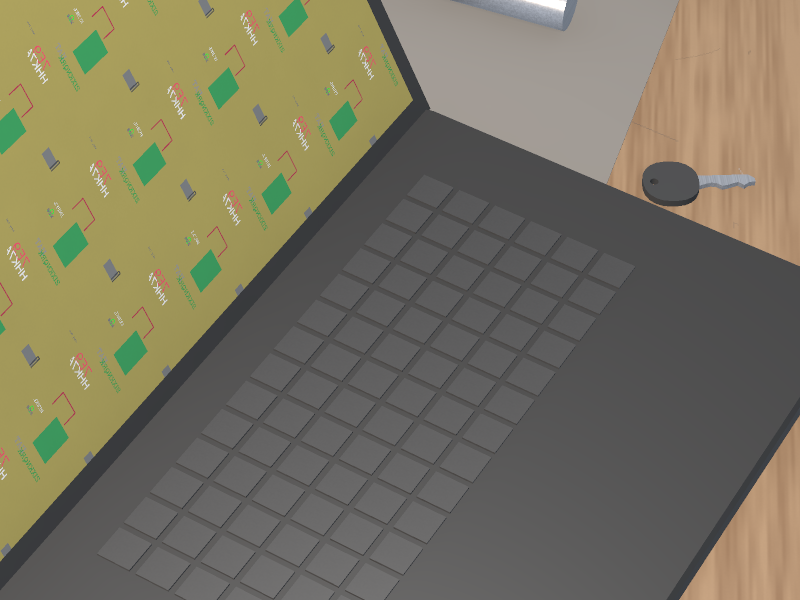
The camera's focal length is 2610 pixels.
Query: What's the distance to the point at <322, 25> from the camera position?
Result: approx. 119.1 centimetres
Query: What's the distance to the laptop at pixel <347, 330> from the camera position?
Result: approx. 114.8 centimetres
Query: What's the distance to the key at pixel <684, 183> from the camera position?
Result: approx. 123.3 centimetres
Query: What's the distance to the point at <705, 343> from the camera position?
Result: approx. 115.1 centimetres
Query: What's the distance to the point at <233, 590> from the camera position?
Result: approx. 104.9 centimetres
